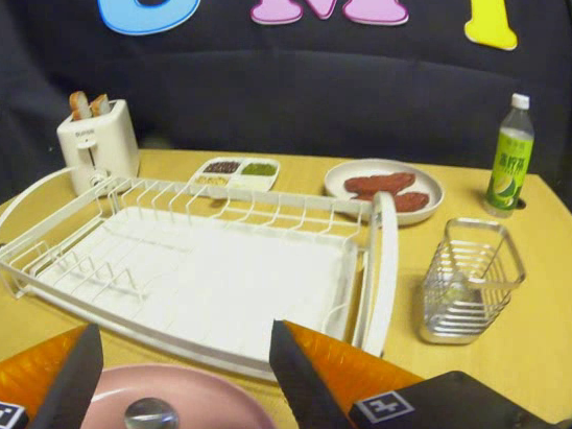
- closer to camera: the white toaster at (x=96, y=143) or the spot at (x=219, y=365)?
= spot at (x=219, y=365)
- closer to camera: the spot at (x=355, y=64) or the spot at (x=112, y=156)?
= spot at (x=112, y=156)
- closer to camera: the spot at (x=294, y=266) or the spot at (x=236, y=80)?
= spot at (x=294, y=266)
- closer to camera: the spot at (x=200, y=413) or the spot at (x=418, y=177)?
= spot at (x=200, y=413)
